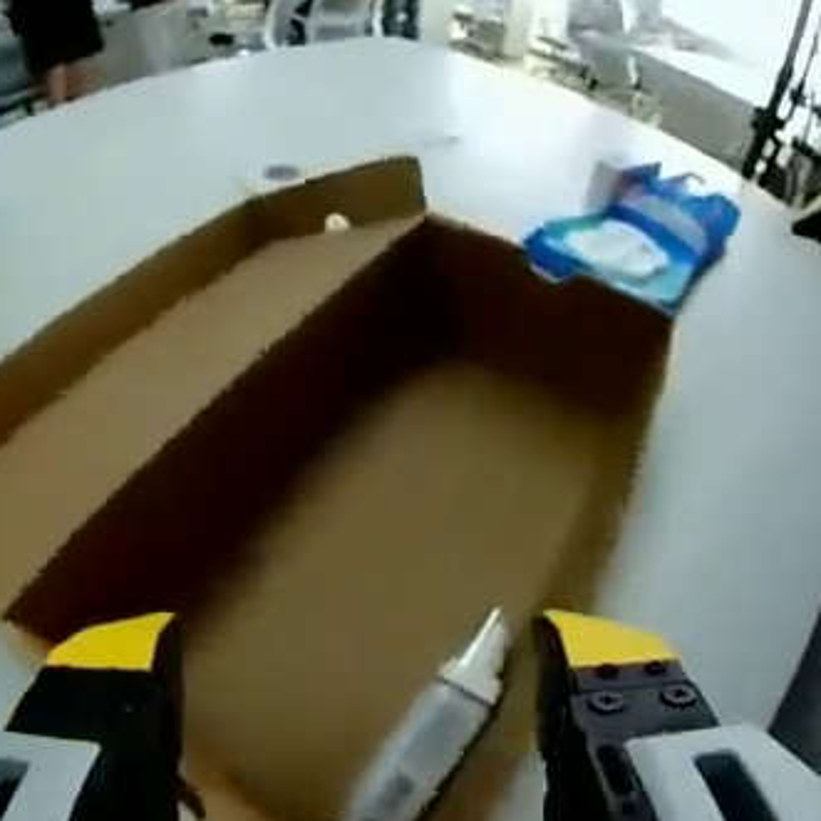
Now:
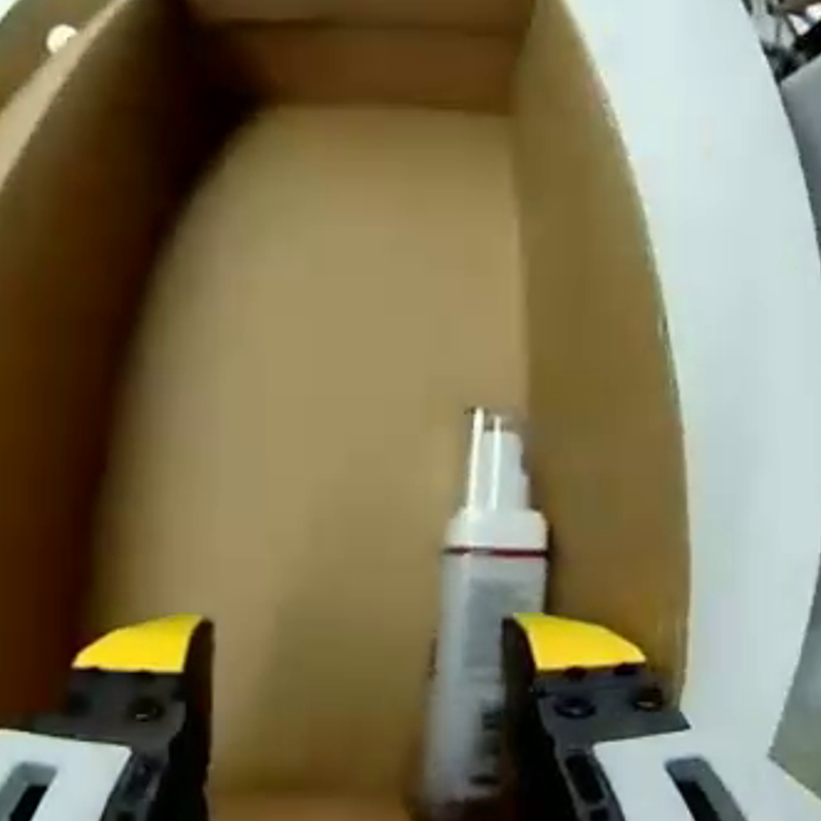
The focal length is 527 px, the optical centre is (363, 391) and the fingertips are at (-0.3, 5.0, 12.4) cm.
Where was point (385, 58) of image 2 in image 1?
[546, 351]
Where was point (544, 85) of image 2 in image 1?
[633, 415]
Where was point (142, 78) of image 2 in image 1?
[384, 297]
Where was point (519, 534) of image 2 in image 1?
[482, 688]
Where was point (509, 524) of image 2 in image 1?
[480, 679]
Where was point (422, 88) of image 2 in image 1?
[563, 382]
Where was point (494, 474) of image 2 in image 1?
[486, 647]
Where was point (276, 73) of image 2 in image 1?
[475, 330]
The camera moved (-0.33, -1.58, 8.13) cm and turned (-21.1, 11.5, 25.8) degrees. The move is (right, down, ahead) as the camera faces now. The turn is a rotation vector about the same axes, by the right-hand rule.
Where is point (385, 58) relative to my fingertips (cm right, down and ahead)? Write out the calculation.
Match in image 1: (546, 351)
Lens distortion: too large to triangulate
Depth ~ 19.4 cm
Right of the camera ~ 1.0 cm
Down from the camera ~ -14.3 cm
From the fingertips = (right, down, depth) - fingertips = (1.0, -14.3, 19.4) - (-0.3, 5.0, 12.4) = (1.3, -19.3, 7.0) cm
If I closed now, would that point be between the fingertips? no
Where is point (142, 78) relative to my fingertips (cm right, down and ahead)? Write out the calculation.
Match in image 1: (384, 297)
Lens distortion: too large to triangulate
Depth ~ 16.2 cm
Right of the camera ~ -8.4 cm
Down from the camera ~ -11.9 cm
From the fingertips = (right, down, depth) - fingertips = (-8.4, -11.9, 16.2) - (-0.3, 5.0, 12.4) = (-8.1, -16.9, 3.8) cm
If I closed now, would that point be between the fingertips? no
